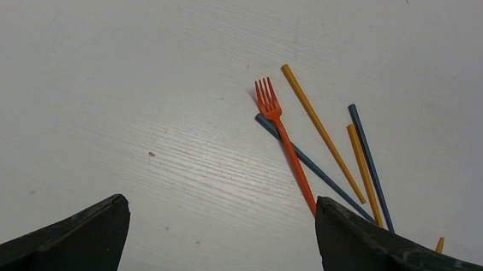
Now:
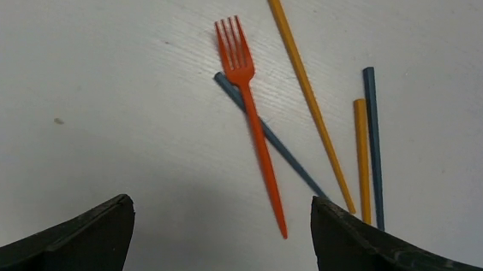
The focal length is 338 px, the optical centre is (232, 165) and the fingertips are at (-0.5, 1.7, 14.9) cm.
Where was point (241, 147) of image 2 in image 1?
[279, 163]
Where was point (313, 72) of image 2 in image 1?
[318, 110]
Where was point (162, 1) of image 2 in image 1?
[216, 74]
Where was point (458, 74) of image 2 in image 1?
[407, 106]
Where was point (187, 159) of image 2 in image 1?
[243, 174]
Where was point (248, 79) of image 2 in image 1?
[279, 116]
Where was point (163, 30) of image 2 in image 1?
[218, 91]
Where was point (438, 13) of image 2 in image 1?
[384, 71]
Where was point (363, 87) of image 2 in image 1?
[351, 118]
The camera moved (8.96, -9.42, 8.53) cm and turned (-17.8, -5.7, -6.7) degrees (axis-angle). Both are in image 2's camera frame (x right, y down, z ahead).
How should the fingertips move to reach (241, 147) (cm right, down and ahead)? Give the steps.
Same point in image 1: (279, 163)
Lens distortion: small
Without the rotation = (279, 163) rotated by (17.8, 5.7, 6.7) degrees = (324, 61)
Parallax in y = 61 - 147 = -86 px
Pixels from centre = 61 - 165 = -104 px
Depth = (focal length * move down - pixels from centre * move ahead) / parallax = (338 * (-9.42) - (-104) * 8.53) / (-86) = (-3183.96 - (-887.12)) / (-86) = -2296.84 / (-86) = 26.7 cm
Right of the camera = (x - centre x) * depth / focal length = (241 - 232) * 26.7 / 338 = 0.7 cm
Down from the camera = (y - centre y) * depth / focal length = (147 - 165) * 26.7 / 338 = -1.4 cm
From the fingertips = (right, down, depth) - fingertips = (0.7, -1.4, 26.7) - (-0.5, 1.7, 14.9) = (1.2, -3.1, 11.8) cm
Between the fingers? no
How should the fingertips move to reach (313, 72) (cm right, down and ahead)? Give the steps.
Same point in image 1: (318, 110)
Lens distortion: small
Without the rotation = (318, 110) rotated by (17.8, 5.7, 6.7) degrees = (380, 3)
Parallax in y = 3 - 72 = -69 px
Pixels from centre = 3 - 165 = -162 px
Depth = (focal length * move down - pixels from centre * move ahead) / parallax = (338 * (-9.42) - (-162) * 8.53) / (-69) = (-3183.96 - (-1381.86)) / (-69) = -1802.1 / (-69) = 26.1 cm
Right of the camera = (x - centre x) * depth / focal length = (313 - 232) * 26.1 / 338 = 6.3 cm
Down from the camera = (y - centre y) * depth / focal length = (72 - 165) * 26.1 / 338 = -7.2 cm
From the fingertips = (right, down, depth) - fingertips = (6.3, -7.2, 26.1) - (-0.5, 1.7, 14.9) = (6.8, -8.9, 11.2) cm
Between the fingers? no
